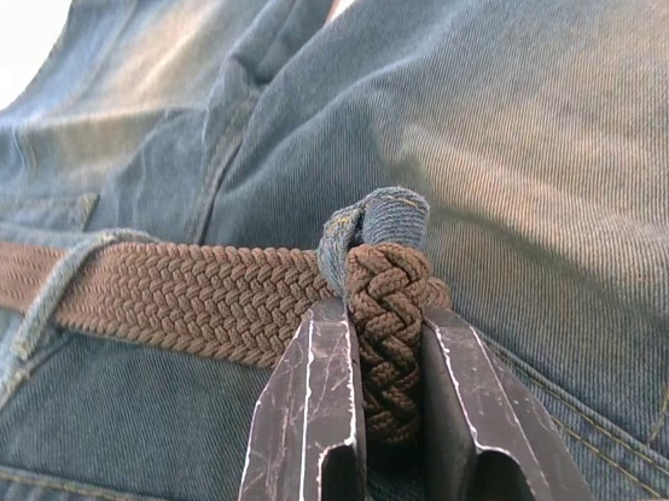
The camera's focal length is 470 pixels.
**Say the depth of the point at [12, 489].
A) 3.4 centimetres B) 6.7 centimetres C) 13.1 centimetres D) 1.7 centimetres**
C) 13.1 centimetres

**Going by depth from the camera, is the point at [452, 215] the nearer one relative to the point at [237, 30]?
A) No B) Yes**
B) Yes

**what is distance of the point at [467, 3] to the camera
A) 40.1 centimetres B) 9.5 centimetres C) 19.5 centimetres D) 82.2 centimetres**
C) 19.5 centimetres

